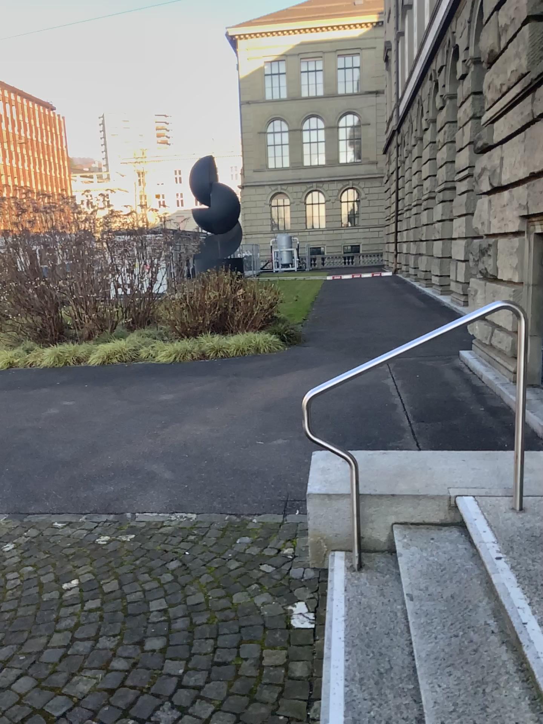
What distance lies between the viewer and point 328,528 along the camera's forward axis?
10.2 feet

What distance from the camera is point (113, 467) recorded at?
15.5 ft

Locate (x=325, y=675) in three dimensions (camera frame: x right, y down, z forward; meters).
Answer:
(0.20, 1.18, 2.21)

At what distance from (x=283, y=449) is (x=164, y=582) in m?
1.99

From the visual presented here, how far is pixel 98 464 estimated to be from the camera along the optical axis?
4.78 meters

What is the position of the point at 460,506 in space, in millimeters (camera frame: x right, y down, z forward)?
(846, 675, 2664)

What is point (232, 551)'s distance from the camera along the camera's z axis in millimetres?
3316

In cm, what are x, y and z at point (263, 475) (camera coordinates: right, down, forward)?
(-5, 89, 443)

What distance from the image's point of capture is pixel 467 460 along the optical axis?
129 inches

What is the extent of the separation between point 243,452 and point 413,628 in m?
2.81

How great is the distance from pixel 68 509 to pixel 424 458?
240 cm

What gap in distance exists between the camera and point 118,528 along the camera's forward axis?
371 centimetres

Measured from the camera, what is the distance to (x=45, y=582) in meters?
3.11

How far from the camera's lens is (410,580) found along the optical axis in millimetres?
2477

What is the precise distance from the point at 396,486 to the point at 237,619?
1.03 metres

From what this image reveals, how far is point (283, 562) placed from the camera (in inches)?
124

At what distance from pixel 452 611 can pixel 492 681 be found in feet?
1.20
